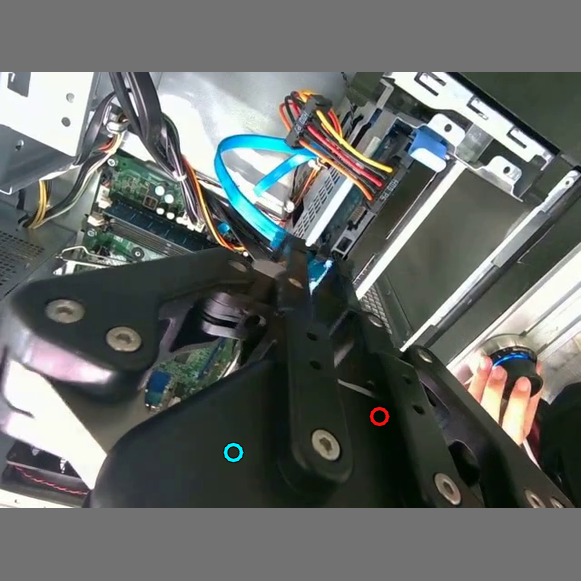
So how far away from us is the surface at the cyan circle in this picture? Approximately 6 centimeters.
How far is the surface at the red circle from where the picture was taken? I'd estimate 9 centimeters.
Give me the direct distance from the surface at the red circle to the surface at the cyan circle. Straight line: 4 centimeters.
